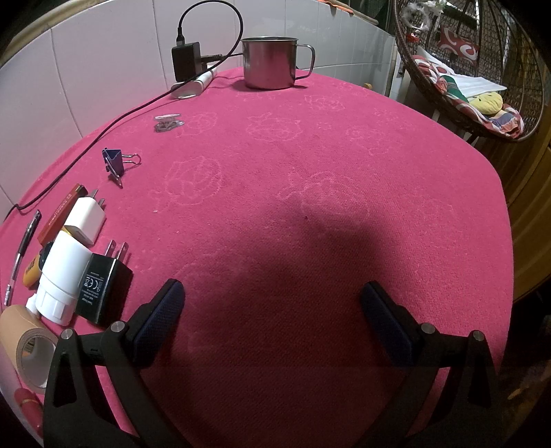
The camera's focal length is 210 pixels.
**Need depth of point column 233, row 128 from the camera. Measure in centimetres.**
21.2

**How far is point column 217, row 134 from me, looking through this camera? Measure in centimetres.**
20.5

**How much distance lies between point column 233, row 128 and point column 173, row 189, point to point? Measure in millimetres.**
102

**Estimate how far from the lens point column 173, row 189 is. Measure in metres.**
0.156

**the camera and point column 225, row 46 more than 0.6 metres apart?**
no

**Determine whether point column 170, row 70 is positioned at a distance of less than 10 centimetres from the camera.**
no

